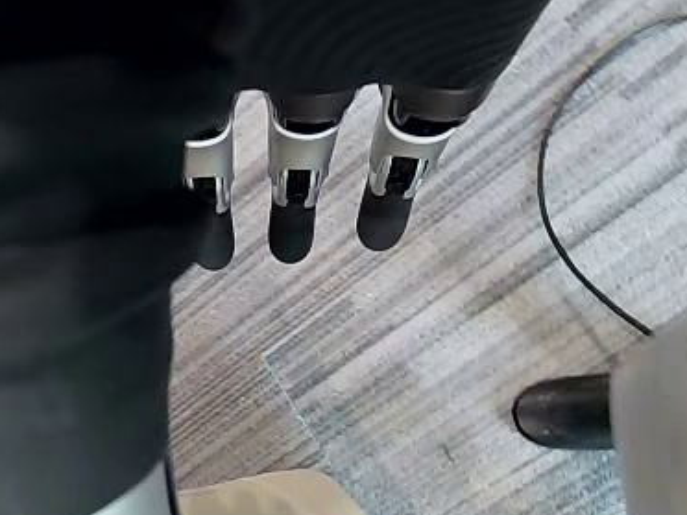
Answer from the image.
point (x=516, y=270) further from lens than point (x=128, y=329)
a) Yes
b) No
a)
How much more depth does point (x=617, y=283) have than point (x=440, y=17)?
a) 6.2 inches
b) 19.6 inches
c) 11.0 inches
b)
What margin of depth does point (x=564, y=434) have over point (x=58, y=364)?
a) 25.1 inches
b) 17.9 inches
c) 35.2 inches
b)
